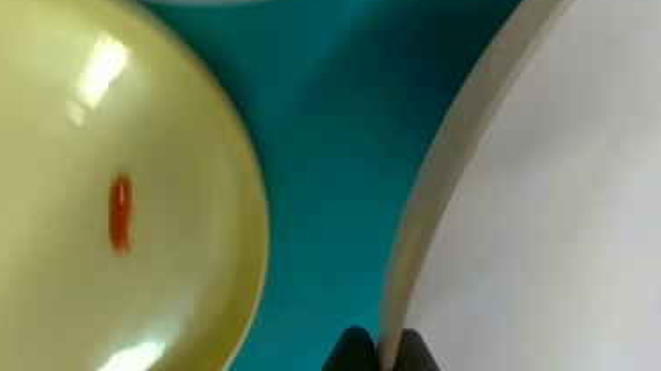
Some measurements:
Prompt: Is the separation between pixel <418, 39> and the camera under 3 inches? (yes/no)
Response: No

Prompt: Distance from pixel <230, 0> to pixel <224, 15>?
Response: The distance separating pixel <224, 15> and pixel <230, 0> is roughly 0.2 inches.

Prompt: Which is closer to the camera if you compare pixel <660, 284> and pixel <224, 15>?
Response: Looking at pixel <660, 284> and pixel <224, 15>, the camera sits closer to pixel <660, 284>.

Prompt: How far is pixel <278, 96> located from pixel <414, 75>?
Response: The distance from pixel <278, 96> to pixel <414, 75> is 1.9 inches.

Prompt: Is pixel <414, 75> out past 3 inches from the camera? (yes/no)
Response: Yes

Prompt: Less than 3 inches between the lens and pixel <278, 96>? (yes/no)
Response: No

